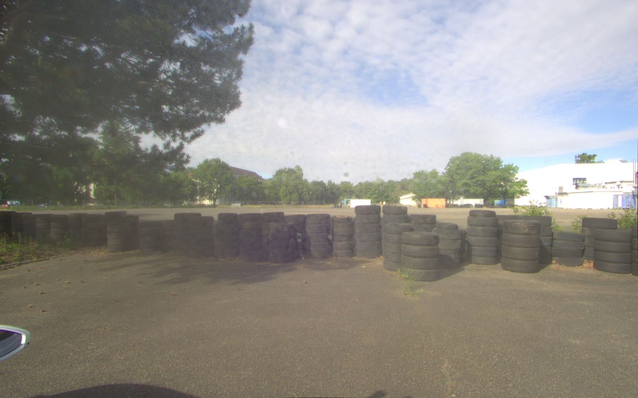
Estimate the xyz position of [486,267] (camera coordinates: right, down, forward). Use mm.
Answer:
(3683, 1326, 7168)

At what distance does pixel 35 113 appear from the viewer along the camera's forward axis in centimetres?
529

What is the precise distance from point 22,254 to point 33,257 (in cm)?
23

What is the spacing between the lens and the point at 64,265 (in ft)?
25.0

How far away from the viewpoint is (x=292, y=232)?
787 centimetres

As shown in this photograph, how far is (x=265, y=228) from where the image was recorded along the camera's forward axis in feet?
28.7

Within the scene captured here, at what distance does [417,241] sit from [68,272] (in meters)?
7.12

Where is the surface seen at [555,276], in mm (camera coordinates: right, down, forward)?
(4590, 1342, 6356)

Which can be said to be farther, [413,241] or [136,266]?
[136,266]

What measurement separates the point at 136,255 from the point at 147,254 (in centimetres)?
30

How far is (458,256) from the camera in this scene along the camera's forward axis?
22.9ft

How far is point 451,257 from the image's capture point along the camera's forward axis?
22.8 feet

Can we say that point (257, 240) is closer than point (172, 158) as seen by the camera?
Yes

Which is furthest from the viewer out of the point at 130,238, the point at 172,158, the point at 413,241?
the point at 172,158

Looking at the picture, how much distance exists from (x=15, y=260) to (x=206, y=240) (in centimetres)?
442

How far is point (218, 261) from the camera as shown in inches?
320

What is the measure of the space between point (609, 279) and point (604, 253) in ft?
3.29

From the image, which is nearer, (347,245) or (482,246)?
(482,246)

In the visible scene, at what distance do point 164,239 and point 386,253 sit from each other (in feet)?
21.1

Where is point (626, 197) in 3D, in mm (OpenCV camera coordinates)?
(60280, -1515, 63997)

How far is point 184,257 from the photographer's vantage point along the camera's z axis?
8.75 meters

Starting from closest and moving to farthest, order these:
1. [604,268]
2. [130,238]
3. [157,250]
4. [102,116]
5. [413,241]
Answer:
1. [413,241]
2. [102,116]
3. [604,268]
4. [157,250]
5. [130,238]

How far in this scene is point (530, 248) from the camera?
21.4ft
